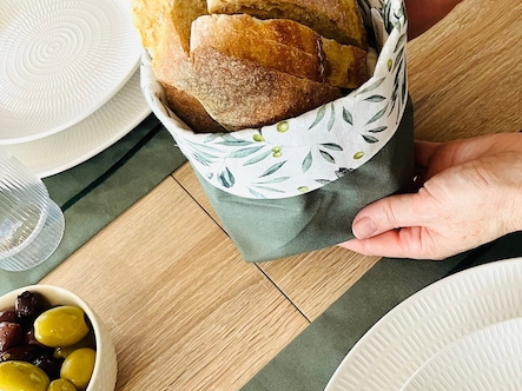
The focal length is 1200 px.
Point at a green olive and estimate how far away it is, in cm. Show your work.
Location: (60, 326)
Edges: (34, 331), (85, 322)
Apparent span = √((85 − 34)² + (331 − 322)²) = 52 px
Real span ≈ 3.1 cm
Depth = focal length × real span / apparent span = 1200 × 3.1 / 52 = 71.5 cm
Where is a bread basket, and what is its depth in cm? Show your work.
Location: (314, 143)
Edges: (236, 242), (403, 4)
Apparent span = √((403 − 236)² + (242 − 4)²) = 291 px
Real span ≈ 16.7 cm
Depth = focal length × real span / apparent span = 1200 × 16.7 / 291 = 68.9 cm
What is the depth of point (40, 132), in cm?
84.0
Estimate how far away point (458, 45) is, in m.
0.865
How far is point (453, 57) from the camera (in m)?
0.860
